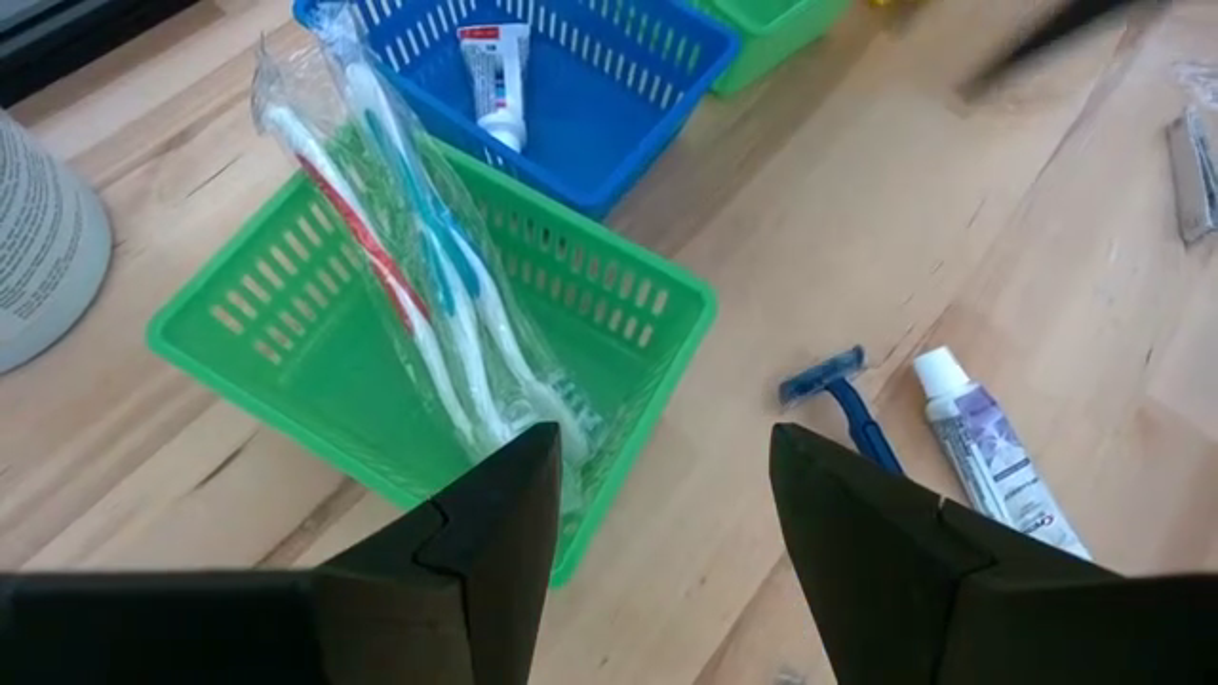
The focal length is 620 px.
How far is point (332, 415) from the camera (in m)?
0.239
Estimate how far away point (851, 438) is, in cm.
24.6
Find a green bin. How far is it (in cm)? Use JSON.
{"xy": [269, 326], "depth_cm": 22.7}
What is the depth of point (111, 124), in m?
0.280
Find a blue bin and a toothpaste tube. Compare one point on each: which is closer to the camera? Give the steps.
Blue bin: at (628, 56), depth ≈ 29.5 cm
Toothpaste tube: at (979, 440), depth ≈ 24.4 cm
Depths: 24.4 < 29.5
Answer: toothpaste tube
